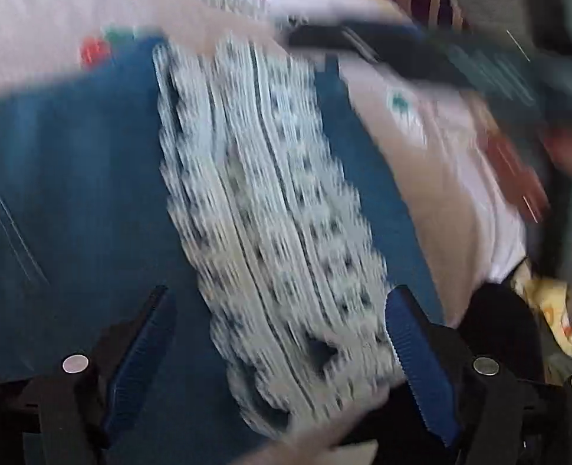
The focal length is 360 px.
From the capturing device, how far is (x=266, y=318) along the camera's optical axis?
155 mm

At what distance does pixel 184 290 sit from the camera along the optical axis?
0.458ft

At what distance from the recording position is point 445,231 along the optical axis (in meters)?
0.298

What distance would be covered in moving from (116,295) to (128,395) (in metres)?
0.056

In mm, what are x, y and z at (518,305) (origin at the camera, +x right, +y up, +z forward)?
(250, -83, 328)

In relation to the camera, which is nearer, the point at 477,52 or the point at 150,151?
the point at 477,52

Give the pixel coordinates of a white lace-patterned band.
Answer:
(279, 210)

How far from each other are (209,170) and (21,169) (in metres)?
0.087

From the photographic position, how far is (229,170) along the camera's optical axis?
0.172 metres

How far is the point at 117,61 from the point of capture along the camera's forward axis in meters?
0.167

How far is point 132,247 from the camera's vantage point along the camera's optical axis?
13.3 cm

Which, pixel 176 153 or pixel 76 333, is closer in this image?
pixel 76 333

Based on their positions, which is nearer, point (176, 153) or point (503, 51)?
point (503, 51)

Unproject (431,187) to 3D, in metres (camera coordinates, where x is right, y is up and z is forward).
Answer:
(0.137, 0.041, 0.319)

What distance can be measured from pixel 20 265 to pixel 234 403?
97 millimetres

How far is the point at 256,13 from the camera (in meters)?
0.334

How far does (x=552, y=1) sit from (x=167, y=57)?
196 millimetres

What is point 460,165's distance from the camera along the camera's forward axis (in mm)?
393
